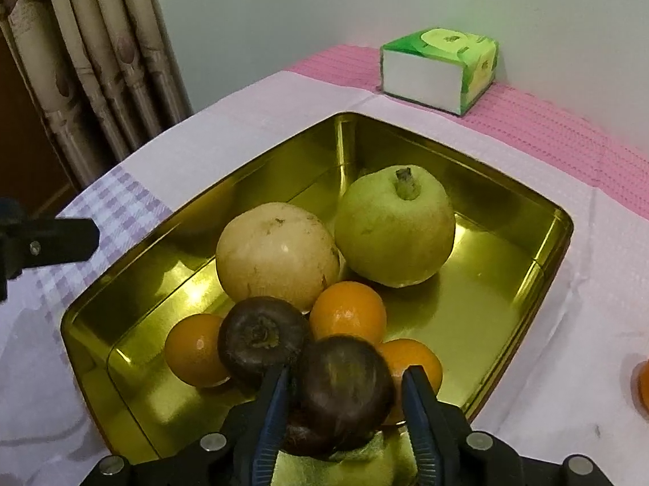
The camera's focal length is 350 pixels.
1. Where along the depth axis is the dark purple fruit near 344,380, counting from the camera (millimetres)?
108 mm
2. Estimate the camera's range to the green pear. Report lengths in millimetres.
154 mm
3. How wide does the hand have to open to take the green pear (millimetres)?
59 mm
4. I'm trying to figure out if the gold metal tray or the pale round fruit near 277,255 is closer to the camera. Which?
the pale round fruit
